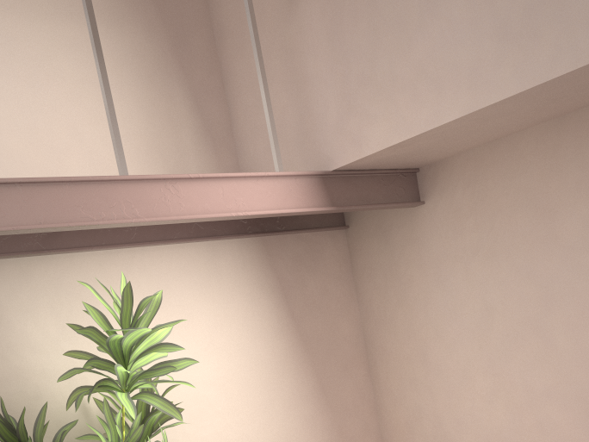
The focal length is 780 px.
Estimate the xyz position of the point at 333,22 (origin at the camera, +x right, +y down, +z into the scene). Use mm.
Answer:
(206, -958, 4336)

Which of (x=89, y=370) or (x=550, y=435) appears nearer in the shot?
(x=89, y=370)

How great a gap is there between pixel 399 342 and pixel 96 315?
2.19m

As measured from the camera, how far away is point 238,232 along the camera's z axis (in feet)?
15.8

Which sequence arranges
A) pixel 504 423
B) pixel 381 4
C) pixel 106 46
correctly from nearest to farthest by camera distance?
pixel 381 4 < pixel 504 423 < pixel 106 46

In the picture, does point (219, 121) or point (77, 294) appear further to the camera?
point (219, 121)

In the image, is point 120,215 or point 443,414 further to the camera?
point 443,414

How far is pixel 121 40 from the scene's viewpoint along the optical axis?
188 inches

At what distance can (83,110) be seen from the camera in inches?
179

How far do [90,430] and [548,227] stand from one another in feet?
8.56

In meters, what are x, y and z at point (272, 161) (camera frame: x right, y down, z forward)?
(-0.12, -0.33, 4.82)

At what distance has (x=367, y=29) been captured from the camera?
4.15 metres

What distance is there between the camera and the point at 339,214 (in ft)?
17.5

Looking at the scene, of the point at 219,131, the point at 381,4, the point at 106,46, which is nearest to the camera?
the point at 381,4

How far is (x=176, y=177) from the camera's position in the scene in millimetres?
3807

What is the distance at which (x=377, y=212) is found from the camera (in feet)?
16.8

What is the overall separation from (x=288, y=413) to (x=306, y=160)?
1.51 m

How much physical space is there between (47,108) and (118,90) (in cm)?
44

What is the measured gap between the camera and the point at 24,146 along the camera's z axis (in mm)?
4295

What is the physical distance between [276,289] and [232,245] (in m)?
0.40

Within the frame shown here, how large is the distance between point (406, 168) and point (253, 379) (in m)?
1.53

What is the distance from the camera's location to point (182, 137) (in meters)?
4.88

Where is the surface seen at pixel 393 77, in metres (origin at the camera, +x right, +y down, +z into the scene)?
(0.48, -0.66, 4.02)
